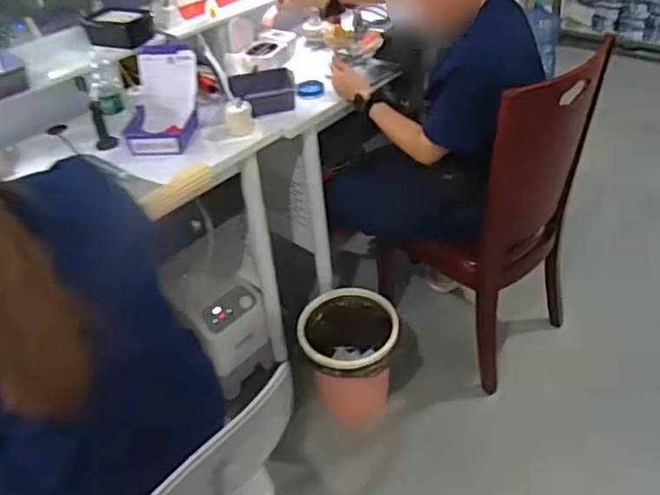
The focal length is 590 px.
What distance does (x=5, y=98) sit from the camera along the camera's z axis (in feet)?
4.50

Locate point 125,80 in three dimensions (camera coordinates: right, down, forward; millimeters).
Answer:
(-557, -458, 1569)

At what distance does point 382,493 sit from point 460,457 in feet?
0.77

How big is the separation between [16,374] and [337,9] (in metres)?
1.38

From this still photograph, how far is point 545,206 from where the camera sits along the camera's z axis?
1670mm

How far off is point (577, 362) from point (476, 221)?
482mm

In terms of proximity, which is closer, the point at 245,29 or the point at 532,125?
the point at 532,125

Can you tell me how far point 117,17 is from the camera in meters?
1.55

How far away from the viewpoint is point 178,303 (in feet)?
5.38

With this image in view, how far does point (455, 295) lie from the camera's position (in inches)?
84.84

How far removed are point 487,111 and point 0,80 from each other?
1.19 meters

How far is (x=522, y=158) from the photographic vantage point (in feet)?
4.70

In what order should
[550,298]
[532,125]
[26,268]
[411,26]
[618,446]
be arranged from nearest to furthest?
[26,268], [532,125], [618,446], [411,26], [550,298]

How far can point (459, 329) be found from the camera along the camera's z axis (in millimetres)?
2090

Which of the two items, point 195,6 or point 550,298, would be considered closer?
point 195,6

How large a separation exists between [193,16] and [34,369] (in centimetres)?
126.8

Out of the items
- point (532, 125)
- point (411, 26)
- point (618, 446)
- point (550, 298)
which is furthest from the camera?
point (550, 298)

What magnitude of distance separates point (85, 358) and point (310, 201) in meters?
0.96

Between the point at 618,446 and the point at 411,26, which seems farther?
the point at 411,26

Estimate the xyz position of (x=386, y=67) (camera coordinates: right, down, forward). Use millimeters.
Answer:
(174, -560, 1794)

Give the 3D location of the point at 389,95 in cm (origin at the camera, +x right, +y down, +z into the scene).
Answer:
(16.7, -42.8, 163.5)

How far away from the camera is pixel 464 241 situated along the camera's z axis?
5.487ft

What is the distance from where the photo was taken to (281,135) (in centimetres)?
151.9
